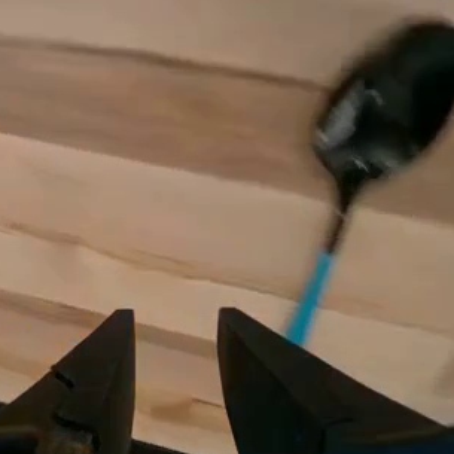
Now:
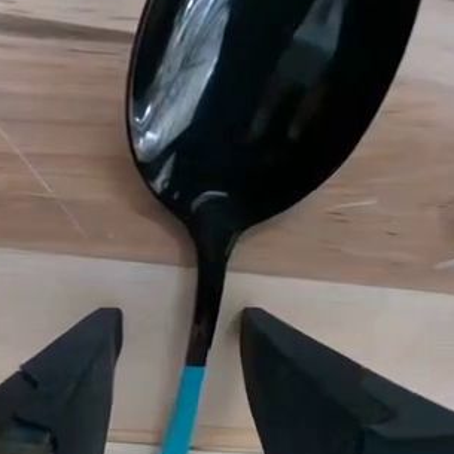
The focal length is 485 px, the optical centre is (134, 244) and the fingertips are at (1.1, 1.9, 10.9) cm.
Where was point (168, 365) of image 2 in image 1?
[314, 252]
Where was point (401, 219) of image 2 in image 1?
out of view
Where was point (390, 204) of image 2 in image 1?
out of view
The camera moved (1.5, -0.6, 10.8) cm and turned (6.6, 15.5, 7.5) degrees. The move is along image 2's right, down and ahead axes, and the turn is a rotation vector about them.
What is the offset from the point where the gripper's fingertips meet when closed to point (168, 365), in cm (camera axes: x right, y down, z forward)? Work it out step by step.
Same point in image 1: (314, 252)
Lens distortion: small
With the camera's turn undone = (314, 252) rotated by (-6.6, -15.5, -7.5) degrees = (179, 292)
Disparity in y = 292 - 365 = -73 px
Pixels from centre = 292 - 244 = 48 px
Depth = (focal length · move down - pixels from centre · move ahead) / disparity = (485 · (-0.6) - 48 · 10.8) / (-73) = (-291 - 518.4) / (-73) = -809.4 / (-73) = 11.1 cm
Right of the camera = (x - centre x) · depth / focal length = (168 - 134) · 11.1 / 485 = 0.8 cm
Down from the camera = (y - centre y) · depth / focal length = (365 - 244) · 11.1 / 485 = 2.8 cm
Offset = (right, down, depth) - fingertips = (0.8, 2.8, 11.1) - (1.1, 1.9, 10.9) = (-0.3, 0.9, 0.2) cm
Between the fingers? yes
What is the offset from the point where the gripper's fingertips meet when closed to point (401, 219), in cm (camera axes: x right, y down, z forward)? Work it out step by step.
Same point in image 1: out of view, so can't triangulate
Depth ≈ 9.4 cm
Right of the camera = (x - centre x) · depth / focal length = (401 - 134) · 9.4 / 485 = 5.2 cm
Down from the camera = (y - centre y) · depth / focal length = (219 - 244) · 9.4 / 485 = -0.5 cm
Offset = (right, down, depth) - fingertips = (5.2, -0.5, 9.4) - (1.1, 1.9, 10.9) = (4.1, -2.4, -1.5) cm
Between the fingers? no
